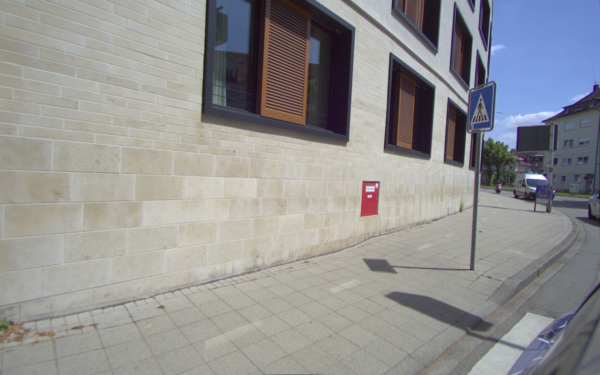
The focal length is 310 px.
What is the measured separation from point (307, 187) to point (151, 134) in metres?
2.58

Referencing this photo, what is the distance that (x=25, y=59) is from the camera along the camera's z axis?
8.39ft

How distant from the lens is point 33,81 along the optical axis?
2.58 m

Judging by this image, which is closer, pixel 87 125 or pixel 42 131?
pixel 42 131

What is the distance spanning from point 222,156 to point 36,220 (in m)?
1.93

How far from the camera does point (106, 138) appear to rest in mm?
3012

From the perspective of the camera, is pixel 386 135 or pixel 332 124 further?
pixel 386 135

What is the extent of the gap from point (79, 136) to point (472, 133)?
1574 cm

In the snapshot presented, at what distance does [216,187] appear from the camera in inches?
155

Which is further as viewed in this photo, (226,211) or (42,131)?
(226,211)

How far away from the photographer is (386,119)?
8094 millimetres

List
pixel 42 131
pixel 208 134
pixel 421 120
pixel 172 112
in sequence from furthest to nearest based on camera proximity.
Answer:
pixel 421 120 > pixel 208 134 > pixel 172 112 > pixel 42 131

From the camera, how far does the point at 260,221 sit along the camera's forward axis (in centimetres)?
446

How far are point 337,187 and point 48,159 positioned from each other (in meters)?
4.25

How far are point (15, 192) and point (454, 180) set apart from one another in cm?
1191

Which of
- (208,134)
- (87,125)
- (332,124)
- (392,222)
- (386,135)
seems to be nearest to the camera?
(87,125)

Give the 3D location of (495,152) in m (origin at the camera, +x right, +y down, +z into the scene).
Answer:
(49.52, -7.40, 76.91)

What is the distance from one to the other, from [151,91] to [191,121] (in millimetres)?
526

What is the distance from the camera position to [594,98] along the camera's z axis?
51.5m

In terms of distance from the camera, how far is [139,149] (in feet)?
10.6

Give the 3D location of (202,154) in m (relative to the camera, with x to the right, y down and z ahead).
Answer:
(-1.13, -0.35, 3.78)

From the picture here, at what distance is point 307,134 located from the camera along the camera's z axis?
504 centimetres

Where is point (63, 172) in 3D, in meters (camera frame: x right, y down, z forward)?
(-2.08, -0.10, 2.78)
